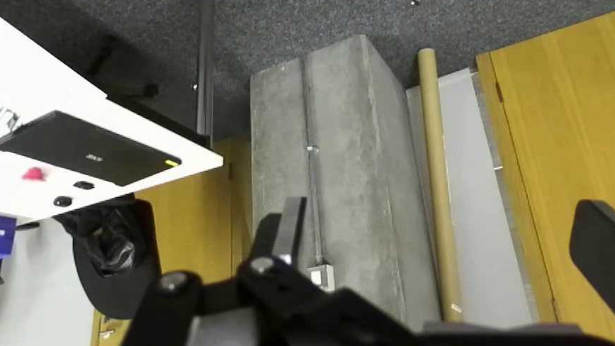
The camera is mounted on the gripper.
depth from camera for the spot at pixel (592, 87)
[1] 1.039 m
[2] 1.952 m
2
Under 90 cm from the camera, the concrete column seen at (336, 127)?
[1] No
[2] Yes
1
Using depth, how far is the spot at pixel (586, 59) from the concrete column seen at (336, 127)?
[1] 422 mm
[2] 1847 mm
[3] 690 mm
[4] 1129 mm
4
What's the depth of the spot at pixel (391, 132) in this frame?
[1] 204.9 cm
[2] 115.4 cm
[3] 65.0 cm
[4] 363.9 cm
1
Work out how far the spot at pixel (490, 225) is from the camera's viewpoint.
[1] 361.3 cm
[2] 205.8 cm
2
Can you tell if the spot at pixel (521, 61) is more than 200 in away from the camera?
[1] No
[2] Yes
1
